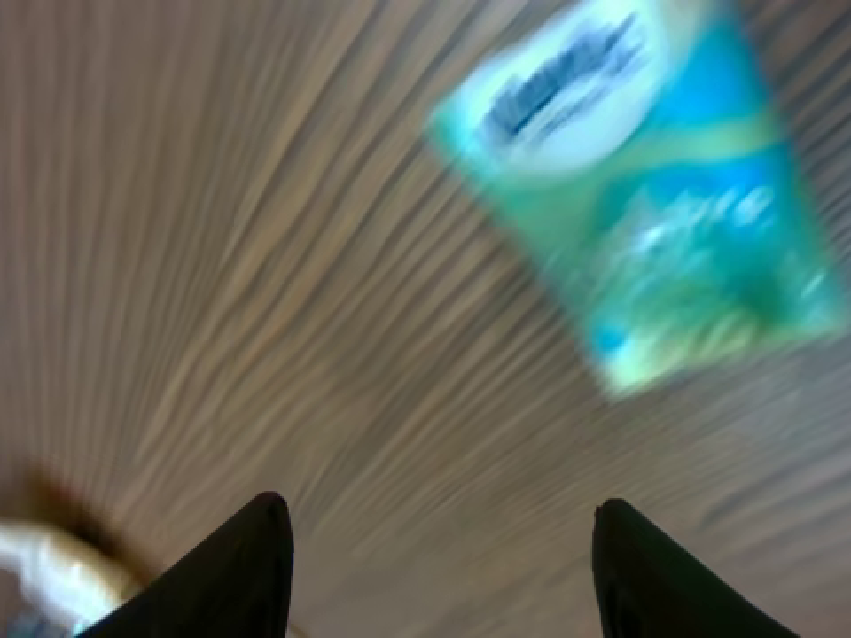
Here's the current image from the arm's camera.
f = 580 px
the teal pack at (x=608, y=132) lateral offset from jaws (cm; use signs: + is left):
-2.5
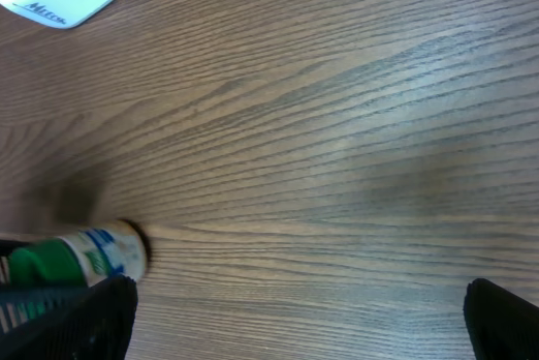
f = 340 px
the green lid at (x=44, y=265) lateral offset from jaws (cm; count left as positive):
19.9
